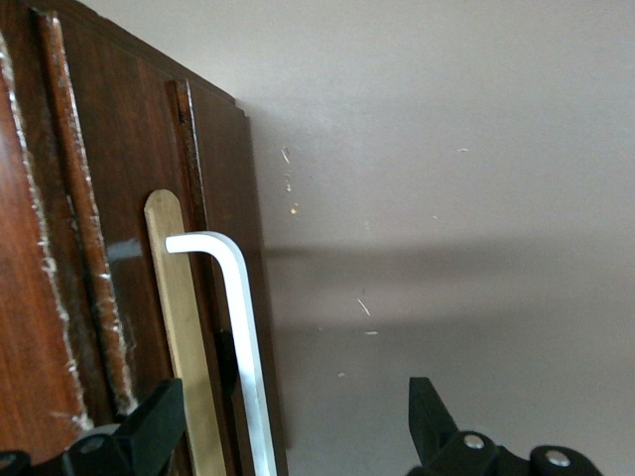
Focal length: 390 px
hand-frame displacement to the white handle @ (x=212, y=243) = Left: 37 mm, then up: 61 mm, then forward: 9 mm.
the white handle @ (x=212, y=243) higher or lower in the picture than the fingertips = Higher.
